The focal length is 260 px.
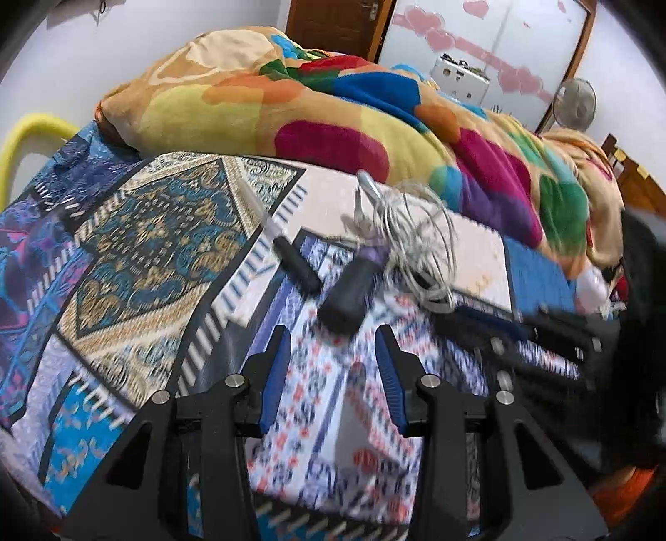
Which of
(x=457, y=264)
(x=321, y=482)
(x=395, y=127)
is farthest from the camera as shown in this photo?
(x=395, y=127)

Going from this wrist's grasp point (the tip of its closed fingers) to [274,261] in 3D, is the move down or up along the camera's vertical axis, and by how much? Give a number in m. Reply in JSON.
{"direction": "up", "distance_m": 0.039}

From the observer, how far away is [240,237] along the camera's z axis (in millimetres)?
178

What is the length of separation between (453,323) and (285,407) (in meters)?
0.11

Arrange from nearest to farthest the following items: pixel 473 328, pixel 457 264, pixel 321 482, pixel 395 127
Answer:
pixel 321 482
pixel 473 328
pixel 457 264
pixel 395 127

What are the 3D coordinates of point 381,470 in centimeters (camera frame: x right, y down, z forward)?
(2.6, 10.8, 10.4)

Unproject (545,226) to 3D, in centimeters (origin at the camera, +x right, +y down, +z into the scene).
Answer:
(32.6, -6.5, 28.8)

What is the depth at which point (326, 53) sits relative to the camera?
669mm

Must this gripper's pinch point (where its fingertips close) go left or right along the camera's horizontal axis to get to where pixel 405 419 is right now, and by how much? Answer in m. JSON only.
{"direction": "right", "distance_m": 0.022}

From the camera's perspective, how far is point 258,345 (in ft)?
0.44

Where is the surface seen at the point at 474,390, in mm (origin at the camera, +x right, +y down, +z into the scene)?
(95, 82, 139)

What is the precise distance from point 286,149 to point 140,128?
0.25m

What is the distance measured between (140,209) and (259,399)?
0.21 m

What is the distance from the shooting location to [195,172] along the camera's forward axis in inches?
8.56

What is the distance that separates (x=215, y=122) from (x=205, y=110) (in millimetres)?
29

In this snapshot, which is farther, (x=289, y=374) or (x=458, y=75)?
(x=458, y=75)

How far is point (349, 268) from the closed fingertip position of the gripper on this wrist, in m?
0.04

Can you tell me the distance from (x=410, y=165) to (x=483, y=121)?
16.7 cm

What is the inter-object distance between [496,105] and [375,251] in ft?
7.15

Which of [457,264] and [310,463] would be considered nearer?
[310,463]

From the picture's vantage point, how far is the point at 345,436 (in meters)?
0.11

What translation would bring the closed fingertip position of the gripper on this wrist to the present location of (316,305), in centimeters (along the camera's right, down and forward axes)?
(-1.1, -1.2, 2.6)

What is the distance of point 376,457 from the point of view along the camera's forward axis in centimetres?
10.9

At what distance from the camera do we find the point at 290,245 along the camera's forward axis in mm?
170

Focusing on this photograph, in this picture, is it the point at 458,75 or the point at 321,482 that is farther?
the point at 458,75

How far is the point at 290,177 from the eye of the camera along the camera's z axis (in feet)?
0.74

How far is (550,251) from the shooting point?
0.934 feet
